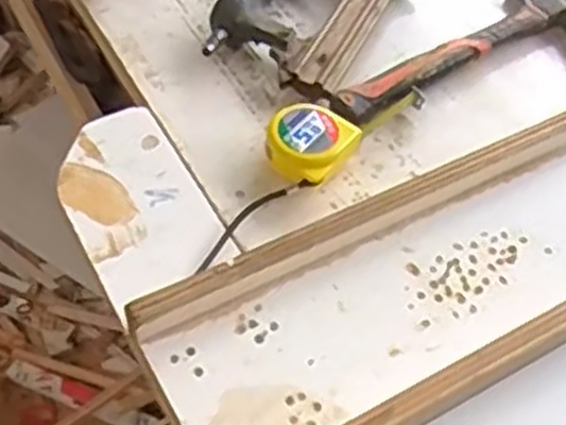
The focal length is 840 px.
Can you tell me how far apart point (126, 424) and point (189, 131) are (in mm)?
754

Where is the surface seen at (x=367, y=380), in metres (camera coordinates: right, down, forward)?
(0.055, 0.109, 0.553)

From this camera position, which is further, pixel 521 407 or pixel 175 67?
pixel 175 67

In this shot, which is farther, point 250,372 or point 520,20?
point 520,20

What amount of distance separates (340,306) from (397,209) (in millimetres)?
85

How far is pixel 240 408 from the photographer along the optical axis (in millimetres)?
538

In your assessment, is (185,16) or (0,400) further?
(0,400)

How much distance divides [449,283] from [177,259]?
19.6cm

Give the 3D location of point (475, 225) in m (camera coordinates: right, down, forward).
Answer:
(0.144, 0.010, 0.630)

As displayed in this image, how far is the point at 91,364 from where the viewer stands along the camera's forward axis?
4.660 ft

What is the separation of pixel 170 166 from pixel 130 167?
32 mm

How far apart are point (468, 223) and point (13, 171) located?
3.830 feet

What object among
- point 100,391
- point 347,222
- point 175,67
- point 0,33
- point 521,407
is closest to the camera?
point 521,407

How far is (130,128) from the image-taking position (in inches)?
27.70

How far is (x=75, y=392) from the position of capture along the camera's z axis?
4.562ft

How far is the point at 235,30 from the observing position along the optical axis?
74.8 cm

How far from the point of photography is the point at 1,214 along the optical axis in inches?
62.41

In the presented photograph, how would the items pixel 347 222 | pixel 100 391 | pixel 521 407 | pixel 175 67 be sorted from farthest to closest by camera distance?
pixel 100 391
pixel 175 67
pixel 347 222
pixel 521 407

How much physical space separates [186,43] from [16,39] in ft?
3.85

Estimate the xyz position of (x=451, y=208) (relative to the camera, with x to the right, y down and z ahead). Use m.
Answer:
(0.129, -0.003, 0.640)

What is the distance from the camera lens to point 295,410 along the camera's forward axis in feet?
1.77

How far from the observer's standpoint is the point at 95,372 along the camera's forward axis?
1411mm

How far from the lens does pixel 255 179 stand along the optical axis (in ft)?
2.18
